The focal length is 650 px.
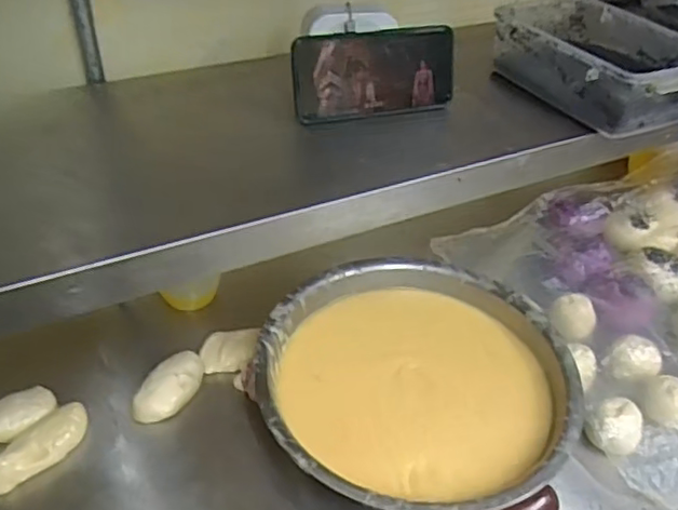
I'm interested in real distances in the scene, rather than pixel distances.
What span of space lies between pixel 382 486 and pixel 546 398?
0.198 meters

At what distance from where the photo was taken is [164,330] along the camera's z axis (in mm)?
866

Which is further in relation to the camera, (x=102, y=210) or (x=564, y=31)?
(x=564, y=31)

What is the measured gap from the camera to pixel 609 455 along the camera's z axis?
2.177 feet

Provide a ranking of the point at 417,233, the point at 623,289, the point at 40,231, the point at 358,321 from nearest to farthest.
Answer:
the point at 40,231 < the point at 358,321 < the point at 623,289 < the point at 417,233

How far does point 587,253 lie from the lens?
2.935 ft

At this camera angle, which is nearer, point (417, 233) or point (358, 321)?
point (358, 321)

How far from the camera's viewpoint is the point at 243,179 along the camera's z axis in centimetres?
75.9

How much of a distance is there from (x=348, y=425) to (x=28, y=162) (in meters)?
0.404

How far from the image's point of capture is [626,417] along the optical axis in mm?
676

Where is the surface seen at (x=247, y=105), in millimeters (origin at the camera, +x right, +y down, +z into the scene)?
(-104, -170, 734)

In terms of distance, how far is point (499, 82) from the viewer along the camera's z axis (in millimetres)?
731

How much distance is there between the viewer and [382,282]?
765 mm

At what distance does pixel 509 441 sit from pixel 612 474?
12.9 cm

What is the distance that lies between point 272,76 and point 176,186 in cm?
16.5

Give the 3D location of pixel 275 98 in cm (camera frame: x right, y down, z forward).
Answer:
(-7.2, -17.8, 73.9)

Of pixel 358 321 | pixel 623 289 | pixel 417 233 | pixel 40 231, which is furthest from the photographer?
pixel 417 233

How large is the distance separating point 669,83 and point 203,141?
476 mm

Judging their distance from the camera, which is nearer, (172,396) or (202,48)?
(172,396)

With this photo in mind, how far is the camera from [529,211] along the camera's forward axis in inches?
39.04

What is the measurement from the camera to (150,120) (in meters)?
0.698

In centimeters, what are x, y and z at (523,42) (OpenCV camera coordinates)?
(19.4, -22.3, 68.0)

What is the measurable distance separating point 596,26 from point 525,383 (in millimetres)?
415
